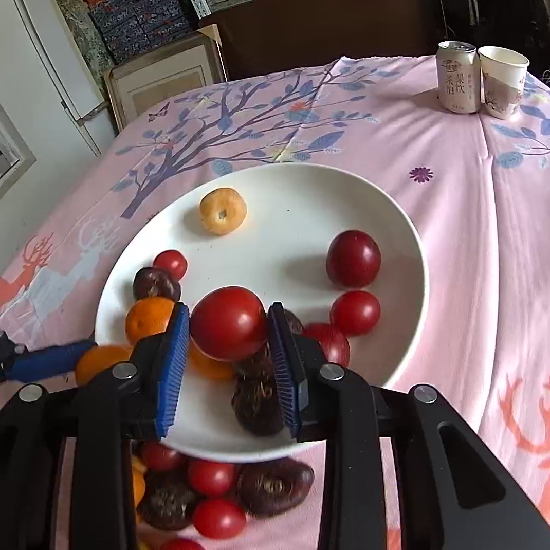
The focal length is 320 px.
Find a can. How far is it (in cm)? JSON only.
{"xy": [457, 59], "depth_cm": 27.1}
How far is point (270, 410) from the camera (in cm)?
14.7
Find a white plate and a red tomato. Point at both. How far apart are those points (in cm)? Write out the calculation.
White plate: pixel (299, 205), depth ≈ 29.0 cm
Red tomato: pixel (228, 323), depth ≈ 11.3 cm
Gap in the image plane ≈ 8.8 cm
Depth gap = 29.0 - 11.3 = 17.7 cm
Total distance = sqrt(gap in the image plane^2 + depth gap^2) = sqrt(8.8^2 + 17.7^2) = 19.8 cm
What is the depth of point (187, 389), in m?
0.203
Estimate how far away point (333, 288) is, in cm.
22.2
